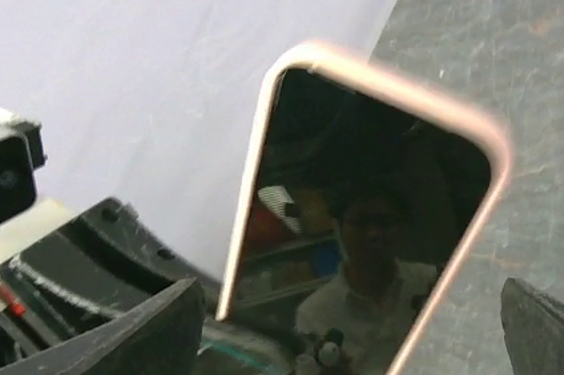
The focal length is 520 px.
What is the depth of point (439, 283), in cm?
16.7
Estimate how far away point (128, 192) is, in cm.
64.8
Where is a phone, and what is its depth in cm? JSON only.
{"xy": [378, 174], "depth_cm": 15.2}
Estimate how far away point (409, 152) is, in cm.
14.4
